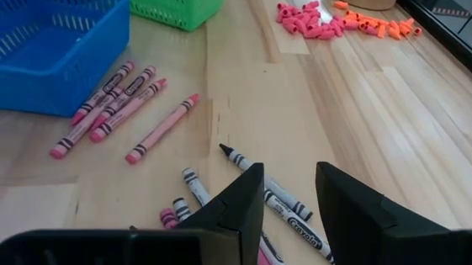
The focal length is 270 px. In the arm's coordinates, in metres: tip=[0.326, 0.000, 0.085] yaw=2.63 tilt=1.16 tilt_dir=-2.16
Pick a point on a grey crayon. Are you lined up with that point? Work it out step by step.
Grey crayon: at (278, 206)
Going straight down, the gripper lands at: (261, 256)
Offset right in the image ≈ 0.012 m
Offset up in the image ≈ 0.036 m
Image right, in the arm's axes = (cos(yaw), sin(yaw)) = (cos(2.63), sin(2.63)) = (-0.872, 0.490)
Image up, in the arm's axes = (-sin(yaw), cos(yaw)) = (-0.490, -0.872)
Move = offset right * image right + offset up * image up = 0.012 * (-0.872, 0.490) + 0.036 * (-0.490, -0.872) = (-0.028, -0.026) m
New position = tip + move = (0.326, 0.000) + (-0.028, -0.026) = (0.298, -0.026) m
Length of the move = sqrt((-0.028)^2 + (-0.026)^2) = 0.038 m
Lined up (within 0.02 m)? 0.038 >= 0.02, so no
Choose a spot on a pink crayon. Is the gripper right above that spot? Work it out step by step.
Pink crayon: at (139, 151)
Going straight down, the gripper lands at: (261, 256)
Offset right in the image ≈ -0.097 m
Offset up in the image ≈ 0.071 m
Image right, in the arm's axes = (cos(yaw), sin(yaw)) = (cos(2.63), sin(2.63)) = (-0.872, 0.490)
Image up, in the arm's axes = (-sin(yaw), cos(yaw)) = (-0.490, -0.872)
Move = offset right * image right + offset up * image up = -0.097 * (-0.872, 0.490) + 0.071 * (-0.490, -0.872) = (0.050, -0.109) m
New position = tip + move = (0.326, 0.000) + (0.050, -0.109) = (0.376, -0.109) m
Length of the move = sqrt(0.050^2 + (-0.109)^2) = 0.120 m
Lined up (within 0.02 m)? 0.120 >= 0.02, so no
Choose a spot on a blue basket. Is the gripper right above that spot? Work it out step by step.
Blue basket: at (64, 13)
Going straight down, the gripper lands at: (261, 256)
Offset right in the image ≈ -0.225 m
Offset up in the image ≈ 0.231 m
Image right, in the arm's axes = (cos(yaw), sin(yaw)) = (cos(2.63), sin(2.63)) = (-0.872, 0.490)
Image up, in the arm's axes = (-sin(yaw), cos(yaw)) = (-0.490, -0.872)
Move = offset right * image right + offset up * image up = -0.225 * (-0.872, 0.490) + 0.231 * (-0.490, -0.872) = (0.083, -0.312) m
New position = tip + move = (0.326, 0.000) + (0.083, -0.312) = (0.409, -0.312) m
Length of the move = sqrt(0.083^2 + (-0.312)^2) = 0.323 m
Lined up (within 0.02 m)? 0.323 >= 0.02, so no
